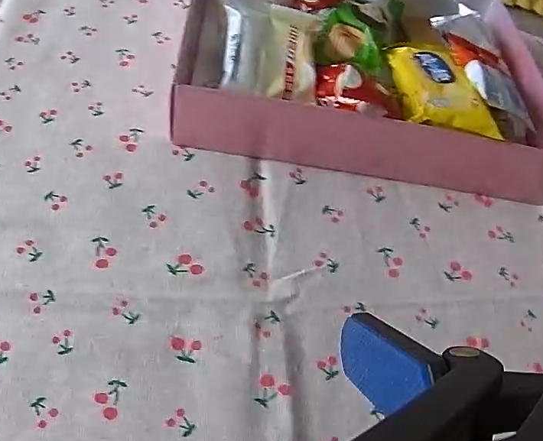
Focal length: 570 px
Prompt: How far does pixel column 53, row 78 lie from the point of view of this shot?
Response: 342 millimeters

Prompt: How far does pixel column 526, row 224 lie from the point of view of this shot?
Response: 339 millimeters

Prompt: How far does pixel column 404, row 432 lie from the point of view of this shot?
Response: 76 millimeters

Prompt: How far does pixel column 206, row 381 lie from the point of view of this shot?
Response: 243 millimeters

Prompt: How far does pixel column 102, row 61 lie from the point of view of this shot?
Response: 359 millimeters

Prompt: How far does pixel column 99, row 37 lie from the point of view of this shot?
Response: 373 millimeters

